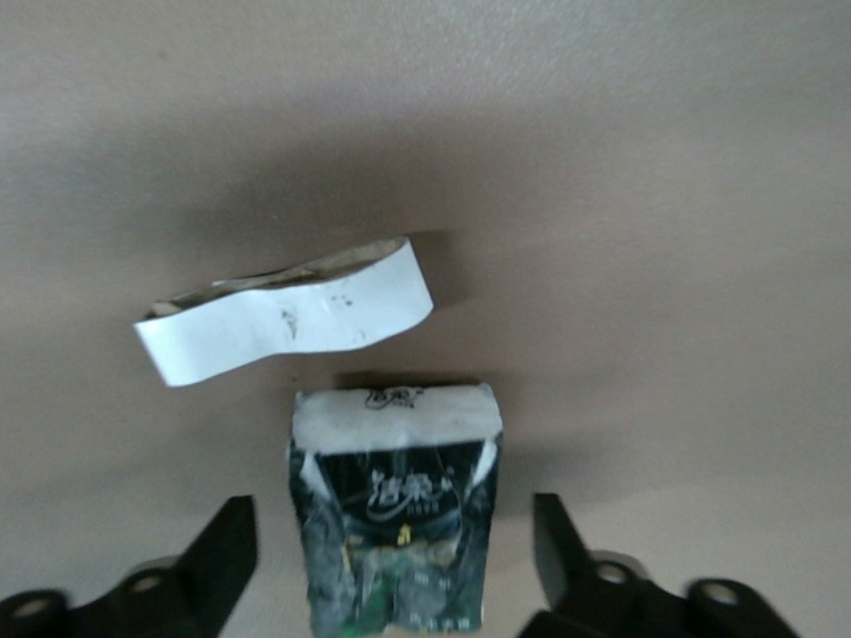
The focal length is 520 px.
Operator: If a level laser beam moves downward across the image from its top, which of the curled white strip or the black wrapper does it cross first?
Robot: The curled white strip
Operator: If the items were numbered upward starting from the bottom of the picture, which of the black wrapper or the curled white strip gets the larger number?
Robot: The curled white strip
